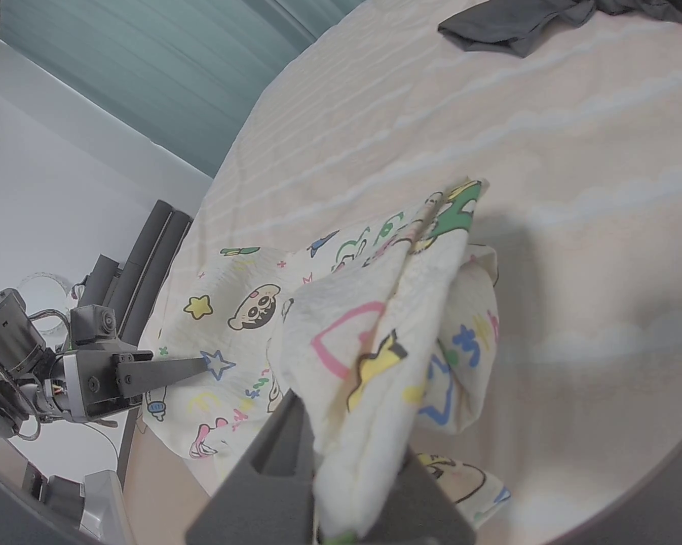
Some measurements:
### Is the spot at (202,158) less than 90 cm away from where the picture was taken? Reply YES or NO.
NO.

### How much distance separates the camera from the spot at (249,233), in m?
About 0.420 m.

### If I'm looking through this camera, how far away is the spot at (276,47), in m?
About 1.137 m.

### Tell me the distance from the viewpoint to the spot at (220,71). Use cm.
About 127.7 cm.

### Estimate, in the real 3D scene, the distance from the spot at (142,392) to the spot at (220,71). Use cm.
About 187.7 cm.

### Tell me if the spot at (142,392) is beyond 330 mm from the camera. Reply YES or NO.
NO.

